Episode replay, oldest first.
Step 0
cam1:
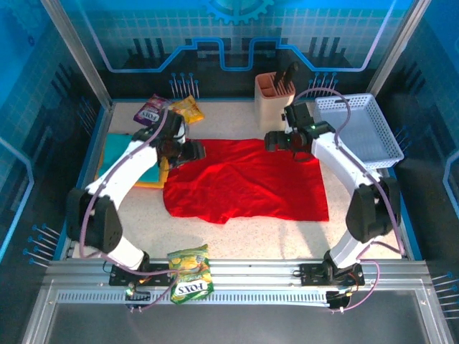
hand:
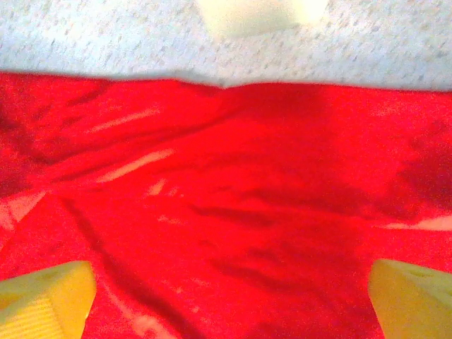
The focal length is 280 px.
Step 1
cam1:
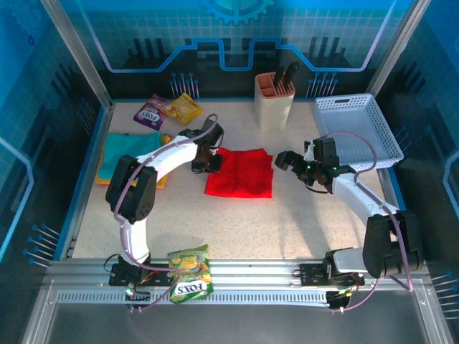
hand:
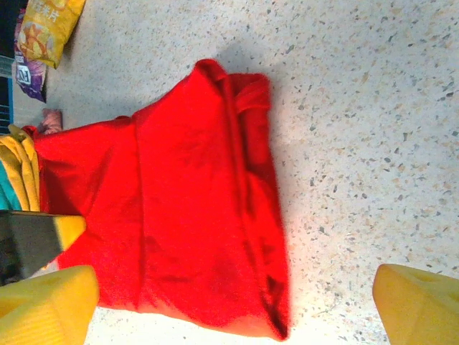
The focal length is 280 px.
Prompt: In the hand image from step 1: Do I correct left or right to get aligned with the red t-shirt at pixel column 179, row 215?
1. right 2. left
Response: 2.

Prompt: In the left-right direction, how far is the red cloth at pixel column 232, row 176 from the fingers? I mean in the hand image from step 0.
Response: right: 0.1 inches

